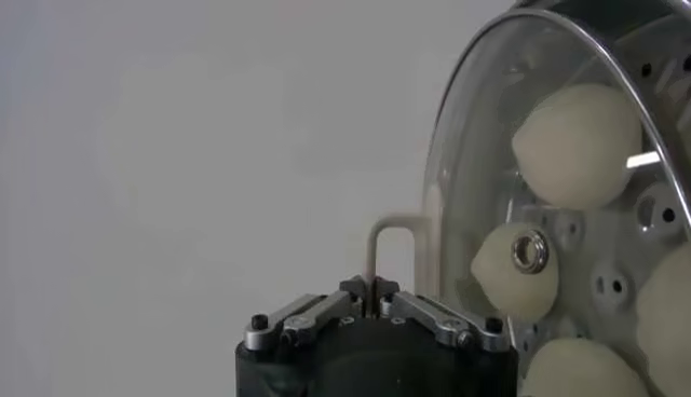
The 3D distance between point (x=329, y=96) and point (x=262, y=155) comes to 5.5 inches.
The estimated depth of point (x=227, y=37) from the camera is 22.0 inches.
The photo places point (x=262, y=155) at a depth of 21.1 inches.
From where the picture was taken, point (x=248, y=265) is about 20.3 inches away.
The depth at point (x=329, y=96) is 22.0 inches.
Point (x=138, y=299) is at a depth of 20.2 inches.
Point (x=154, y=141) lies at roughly 21.2 inches from the camera.
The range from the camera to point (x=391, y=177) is 21.7 inches.
